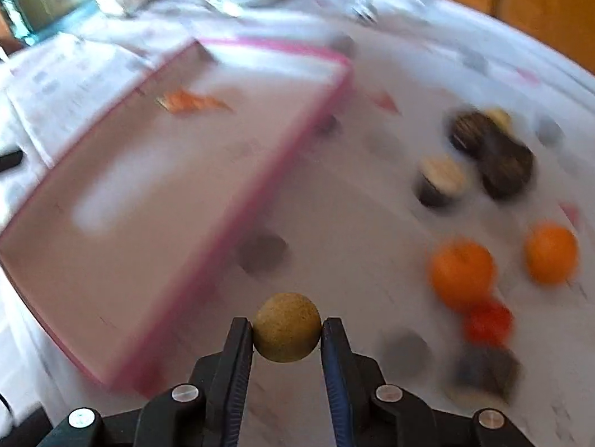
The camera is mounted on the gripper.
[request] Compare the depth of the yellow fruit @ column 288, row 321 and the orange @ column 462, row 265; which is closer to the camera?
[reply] The yellow fruit
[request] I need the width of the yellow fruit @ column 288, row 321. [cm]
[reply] 2.3 cm
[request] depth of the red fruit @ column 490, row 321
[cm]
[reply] 15.8 cm
